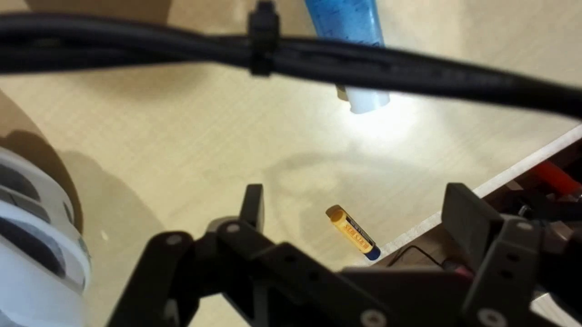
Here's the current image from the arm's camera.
Is the spot at x=5, y=155 further back in the scene than the yellow lip balm at x=355, y=232? -> No.
So which is further, the spot at x=68, y=88 or the spot at x=158, y=261? -> The spot at x=68, y=88.
Where along the depth axis is the spot at x=112, y=245, counting from the camera? -> 0.317 m.
What depth would a depth sensor at the camera report for the spot at x=300, y=106? -> 0.268 m.
Distance of the spot at x=5, y=155 relative to the yellow lip balm at x=355, y=232? -> 0.272 m.
